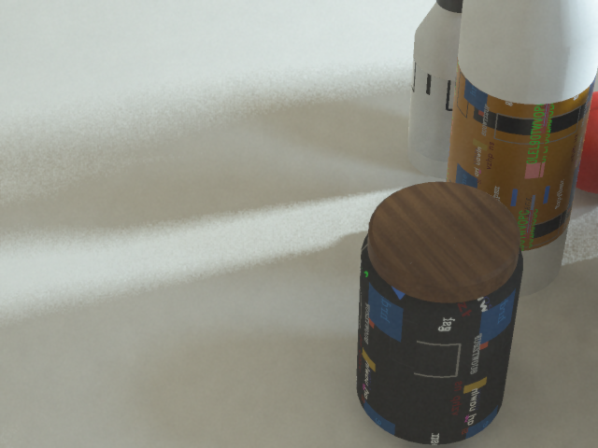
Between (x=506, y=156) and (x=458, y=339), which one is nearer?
(x=458, y=339)

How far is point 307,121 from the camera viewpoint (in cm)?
93.9

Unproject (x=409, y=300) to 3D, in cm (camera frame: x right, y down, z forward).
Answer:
(5.5, 3.8, 66.2)

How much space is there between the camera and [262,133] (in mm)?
930

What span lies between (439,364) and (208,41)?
411mm

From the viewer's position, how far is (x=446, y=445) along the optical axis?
736 millimetres

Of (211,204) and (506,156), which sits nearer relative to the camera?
(506,156)

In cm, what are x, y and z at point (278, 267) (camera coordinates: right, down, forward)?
(-1.3, 2.7, 83.6)

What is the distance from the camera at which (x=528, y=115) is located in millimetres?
717

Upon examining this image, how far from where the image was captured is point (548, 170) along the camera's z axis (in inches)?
29.41

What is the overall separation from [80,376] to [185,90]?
0.887 ft

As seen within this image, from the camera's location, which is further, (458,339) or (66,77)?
(66,77)

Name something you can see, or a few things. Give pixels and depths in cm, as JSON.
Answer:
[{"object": "jar", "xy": [437, 311], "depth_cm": 65.8}]

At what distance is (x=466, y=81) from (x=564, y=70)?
0.056 m

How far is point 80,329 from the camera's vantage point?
2.621ft

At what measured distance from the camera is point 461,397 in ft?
2.307

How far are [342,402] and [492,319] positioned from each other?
12.5 cm

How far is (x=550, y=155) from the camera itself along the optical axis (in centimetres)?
73.9
